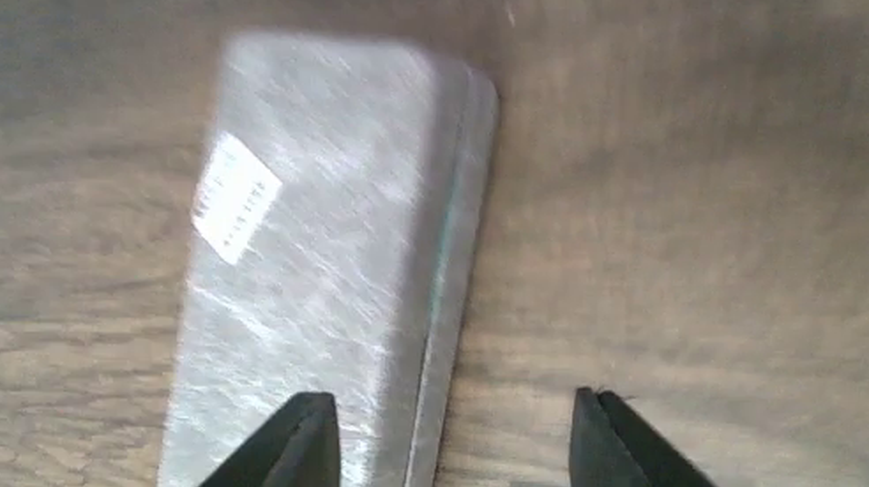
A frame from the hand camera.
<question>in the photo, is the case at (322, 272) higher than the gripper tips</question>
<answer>yes</answer>
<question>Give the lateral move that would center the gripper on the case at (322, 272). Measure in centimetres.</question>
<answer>3.0 to the left</answer>
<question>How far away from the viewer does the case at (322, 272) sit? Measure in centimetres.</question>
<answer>15.8</answer>
